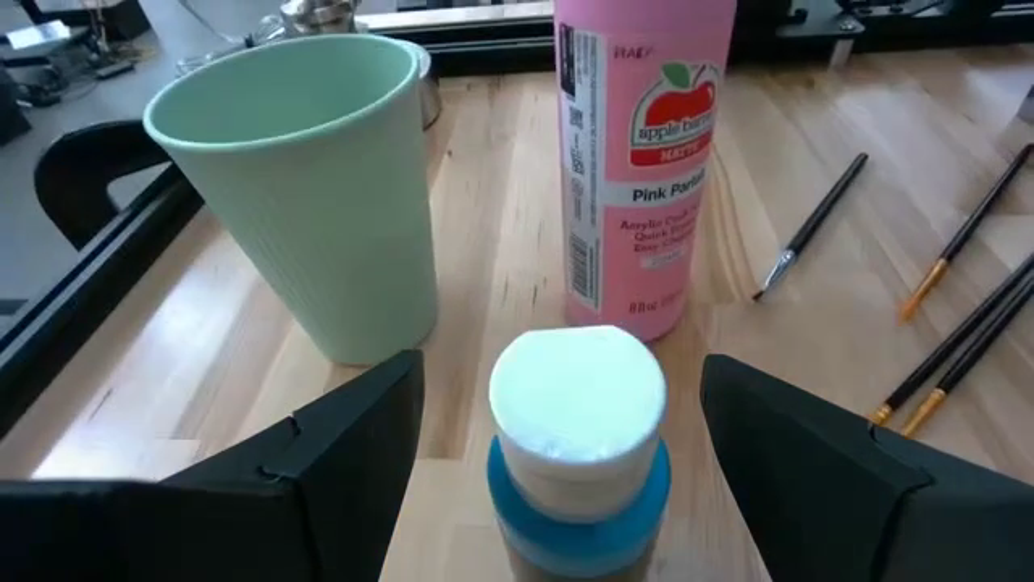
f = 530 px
With the photo rotated by two full turns, is the white cap near (575,385) to the right or left of the pale green cup near (296,199)?
A) right B) left
A)
Sweeping a ruler's edge bottom-to-top across the picture, which object does it meet first, the pale green cup near (296,199) or the white cap near (575,385)?
A) the pale green cup B) the white cap
B)
Suppose one were moved onto the camera's line of sight to the other, both keeping their distances. Which of the pale green cup near (296,199) or the white cap near (575,385) would do the blocking?
A) the pale green cup B) the white cap
B)
If a sonar at the camera pinged, whose echo would come back last, the taller pink bottle near (640,47) or the white cap near (575,385)?
A) the white cap B) the taller pink bottle
B)
To look directly at the pale green cup near (296,199), should a person sharing the camera's viewpoint turn left or right?
A) right B) left
B)
Viewing this photo on a small screen that starts at the top and scrolls down, which of the pale green cup near (296,199) or the white cap near (575,385) comes into view last?
A) the white cap B) the pale green cup
A)
